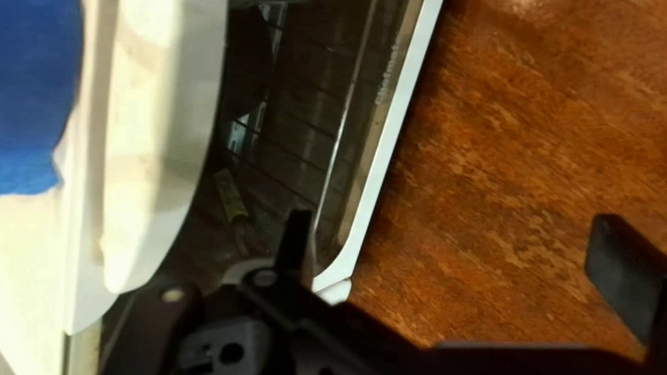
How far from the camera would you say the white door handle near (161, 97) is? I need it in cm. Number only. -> 12.9
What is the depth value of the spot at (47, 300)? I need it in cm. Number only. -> 18.4
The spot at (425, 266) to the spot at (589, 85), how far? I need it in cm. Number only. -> 14.4
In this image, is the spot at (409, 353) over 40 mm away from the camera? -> Yep.
